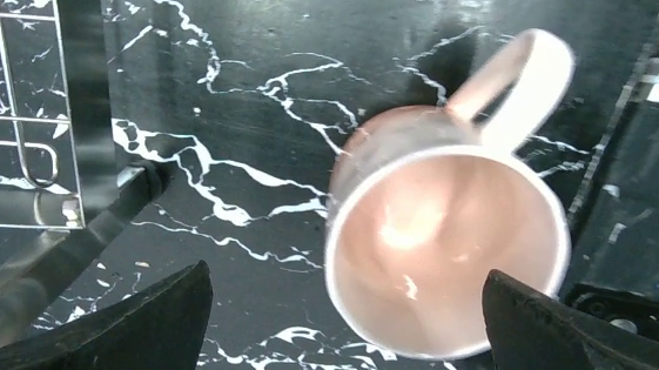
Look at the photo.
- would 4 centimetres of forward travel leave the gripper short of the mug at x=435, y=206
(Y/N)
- Y
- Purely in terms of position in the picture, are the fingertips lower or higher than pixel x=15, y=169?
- lower
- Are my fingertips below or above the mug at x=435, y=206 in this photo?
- below
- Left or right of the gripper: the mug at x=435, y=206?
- right
